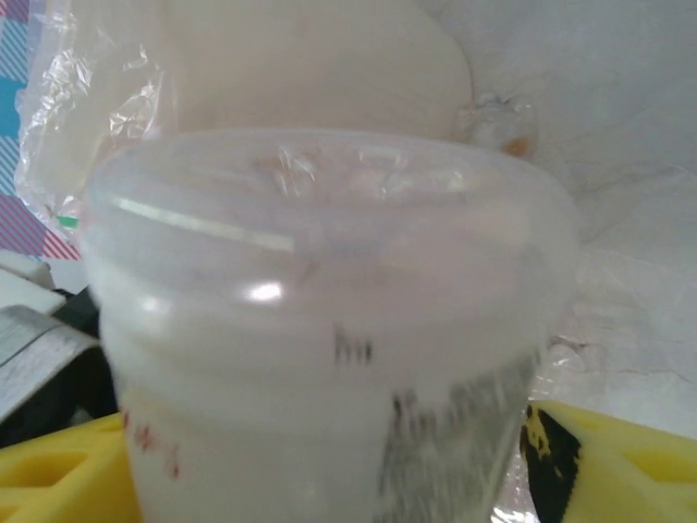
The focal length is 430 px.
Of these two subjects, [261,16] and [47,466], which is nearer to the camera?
[47,466]

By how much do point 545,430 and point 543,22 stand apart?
35.5 cm

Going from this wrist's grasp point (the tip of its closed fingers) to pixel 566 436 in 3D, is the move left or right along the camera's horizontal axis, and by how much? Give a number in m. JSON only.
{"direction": "right", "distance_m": 0.038}

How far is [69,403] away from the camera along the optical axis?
8.4cm

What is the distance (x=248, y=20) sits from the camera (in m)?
0.223

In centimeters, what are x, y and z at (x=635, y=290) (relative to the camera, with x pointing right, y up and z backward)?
(18.4, -1.7, -26.7)

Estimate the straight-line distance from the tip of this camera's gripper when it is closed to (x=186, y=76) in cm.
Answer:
19.3

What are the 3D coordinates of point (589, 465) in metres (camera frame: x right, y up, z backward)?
(0.040, -0.033, -0.069)

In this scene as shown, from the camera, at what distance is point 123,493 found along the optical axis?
7.1 cm

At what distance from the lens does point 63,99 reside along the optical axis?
20.0 cm

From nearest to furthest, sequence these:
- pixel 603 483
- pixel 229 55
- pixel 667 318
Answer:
pixel 603 483
pixel 229 55
pixel 667 318

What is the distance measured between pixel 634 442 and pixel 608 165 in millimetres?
271

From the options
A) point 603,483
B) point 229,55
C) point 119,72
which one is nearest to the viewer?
point 603,483

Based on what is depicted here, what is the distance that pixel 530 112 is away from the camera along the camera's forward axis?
33.4 centimetres

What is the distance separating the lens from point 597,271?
28.5 centimetres

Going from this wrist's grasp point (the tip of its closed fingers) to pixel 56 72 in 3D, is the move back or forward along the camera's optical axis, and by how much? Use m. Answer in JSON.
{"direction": "forward", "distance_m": 0.101}

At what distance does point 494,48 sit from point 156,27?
28.7 centimetres

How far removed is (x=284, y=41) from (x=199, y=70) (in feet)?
0.178

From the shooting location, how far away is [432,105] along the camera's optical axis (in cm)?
33.3

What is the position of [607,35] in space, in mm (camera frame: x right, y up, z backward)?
(185, 159, -297)

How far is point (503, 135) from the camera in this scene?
1.150 feet

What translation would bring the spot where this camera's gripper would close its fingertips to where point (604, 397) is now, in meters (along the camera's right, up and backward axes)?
(0.167, -0.051, -0.180)

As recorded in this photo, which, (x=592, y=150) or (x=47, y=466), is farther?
(x=592, y=150)

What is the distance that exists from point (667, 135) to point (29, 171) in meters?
0.369

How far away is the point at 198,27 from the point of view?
20.7 cm

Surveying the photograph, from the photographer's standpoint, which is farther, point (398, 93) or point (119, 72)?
point (398, 93)

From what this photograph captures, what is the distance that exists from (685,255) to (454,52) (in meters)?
0.244
